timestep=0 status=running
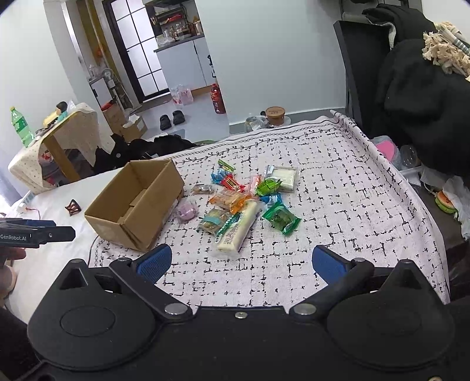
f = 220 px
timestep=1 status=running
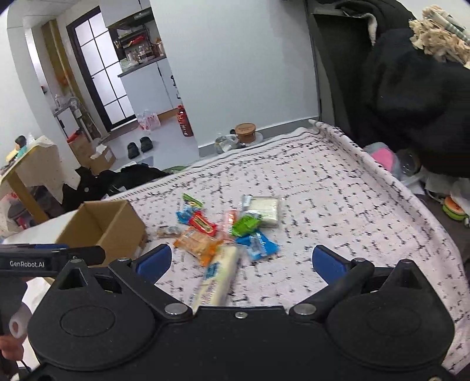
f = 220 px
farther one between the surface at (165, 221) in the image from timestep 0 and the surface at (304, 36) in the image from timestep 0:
The surface at (304, 36) in the image from timestep 0
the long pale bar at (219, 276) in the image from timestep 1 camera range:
0.289 m
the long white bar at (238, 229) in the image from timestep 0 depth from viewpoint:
0.384 m
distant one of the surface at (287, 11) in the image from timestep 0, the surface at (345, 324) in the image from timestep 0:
The surface at (287, 11) in the image from timestep 0
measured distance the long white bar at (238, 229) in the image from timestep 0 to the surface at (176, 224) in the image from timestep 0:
0.163 m
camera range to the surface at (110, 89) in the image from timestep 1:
2.513 m
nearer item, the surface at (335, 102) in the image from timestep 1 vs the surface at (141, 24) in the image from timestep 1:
The surface at (335, 102) in the image from timestep 1
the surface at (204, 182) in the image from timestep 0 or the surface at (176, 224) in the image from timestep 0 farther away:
The surface at (204, 182) in the image from timestep 0
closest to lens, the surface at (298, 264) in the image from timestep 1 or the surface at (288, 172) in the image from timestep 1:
The surface at (298, 264) in the image from timestep 1
